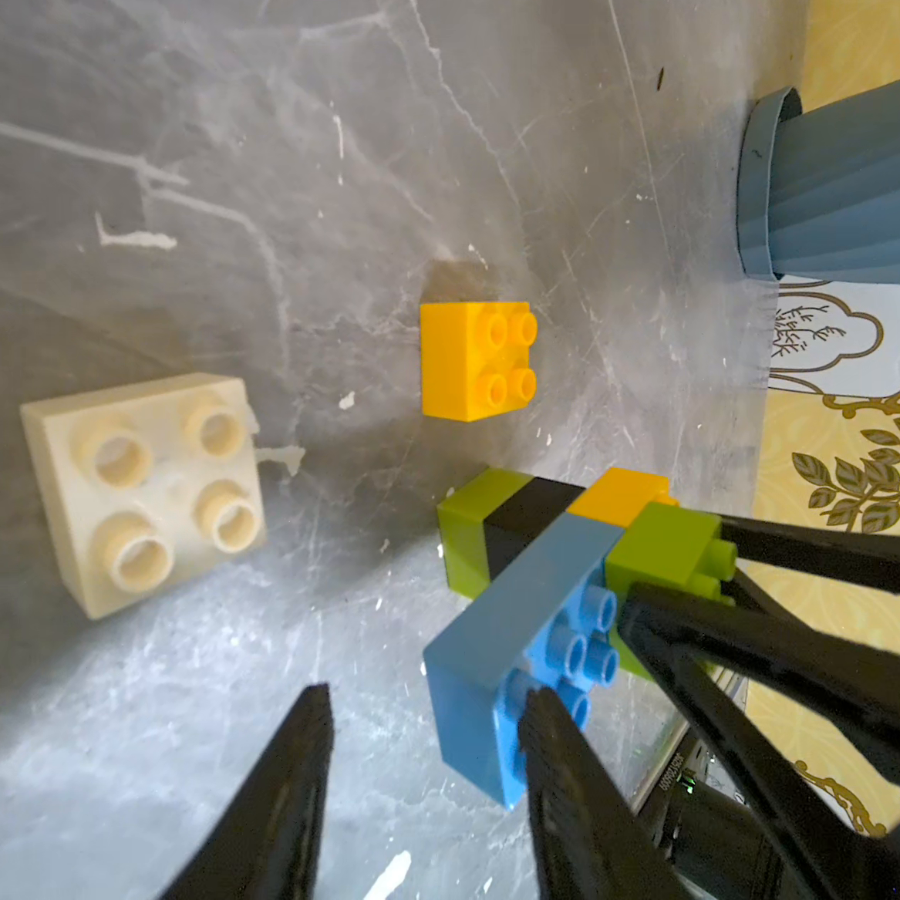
In pixel coordinates with the origin at the top-left and y increasing downward, which has the smaller y value: the blue brick seen at [527, 638] or the yellow brick seen at [475, 335]?
the yellow brick

Taking the top-left corner as the origin, which would have the maximum y pixel coordinate, the lime green brick seen at [486, 493] or the blue brick seen at [527, 638]?
the blue brick

